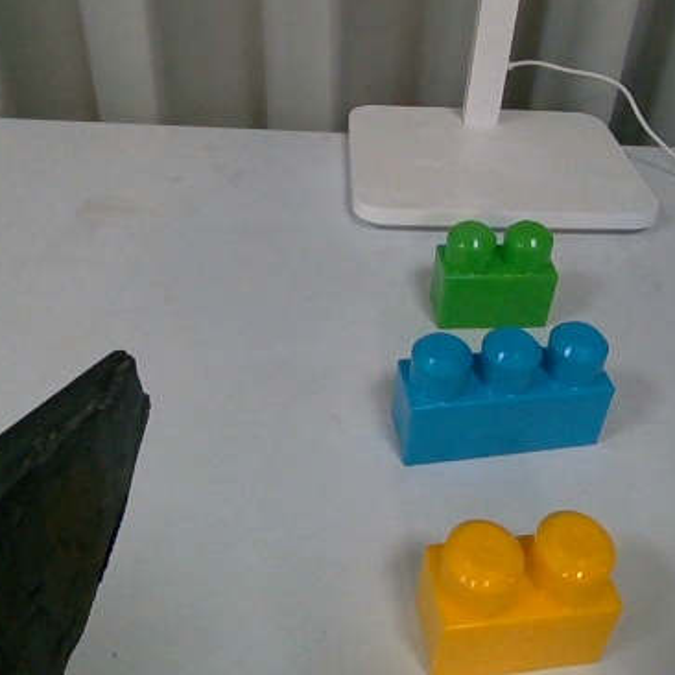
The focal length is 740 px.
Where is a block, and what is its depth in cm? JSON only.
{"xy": [519, 596], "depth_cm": 24.0}
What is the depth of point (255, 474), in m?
0.330
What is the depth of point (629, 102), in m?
0.636
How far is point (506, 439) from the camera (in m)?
0.337
